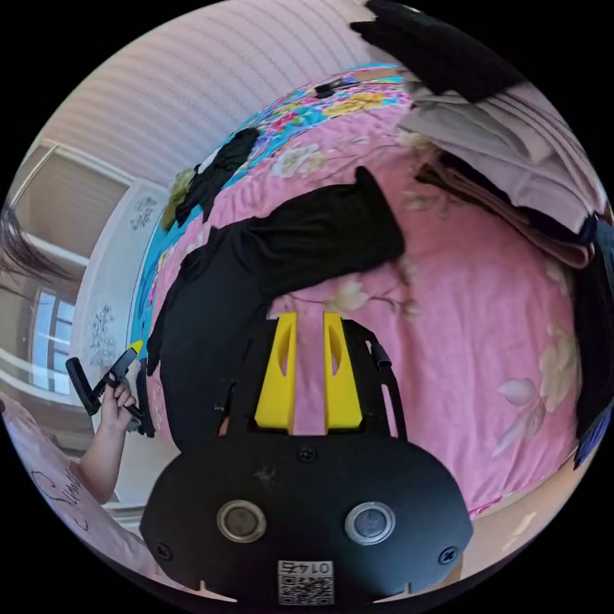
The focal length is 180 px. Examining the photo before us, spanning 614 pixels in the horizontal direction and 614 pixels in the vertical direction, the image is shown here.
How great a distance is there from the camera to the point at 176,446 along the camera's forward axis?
385 millimetres

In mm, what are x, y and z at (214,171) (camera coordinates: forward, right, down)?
(582, -416, -633)

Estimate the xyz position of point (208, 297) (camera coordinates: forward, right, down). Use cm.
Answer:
(37.7, -23.2, -3.8)

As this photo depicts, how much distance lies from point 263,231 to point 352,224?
164mm

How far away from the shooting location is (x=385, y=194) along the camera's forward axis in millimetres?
208

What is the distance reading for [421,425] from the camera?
0.13 meters

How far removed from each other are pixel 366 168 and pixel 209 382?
1.563ft

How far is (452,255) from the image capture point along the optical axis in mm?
154

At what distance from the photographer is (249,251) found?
1.022 feet

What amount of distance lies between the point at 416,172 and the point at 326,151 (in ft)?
0.62

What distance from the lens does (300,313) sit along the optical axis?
0.765 ft

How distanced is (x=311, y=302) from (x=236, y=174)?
0.61 m

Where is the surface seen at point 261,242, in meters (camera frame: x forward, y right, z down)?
(0.295, -0.083, -0.126)

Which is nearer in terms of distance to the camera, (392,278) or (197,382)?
(392,278)

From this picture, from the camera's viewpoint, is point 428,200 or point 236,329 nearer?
point 428,200

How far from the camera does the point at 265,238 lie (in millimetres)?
300

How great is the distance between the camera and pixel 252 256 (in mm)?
305

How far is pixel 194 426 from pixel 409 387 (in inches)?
17.78

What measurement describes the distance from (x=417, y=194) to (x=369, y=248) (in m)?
0.11

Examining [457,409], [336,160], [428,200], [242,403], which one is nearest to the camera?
[242,403]

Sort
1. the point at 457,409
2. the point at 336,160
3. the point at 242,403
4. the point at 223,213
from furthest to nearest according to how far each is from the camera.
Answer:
1. the point at 223,213
2. the point at 336,160
3. the point at 457,409
4. the point at 242,403

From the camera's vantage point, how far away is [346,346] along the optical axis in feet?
0.29

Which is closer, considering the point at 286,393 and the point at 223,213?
the point at 286,393
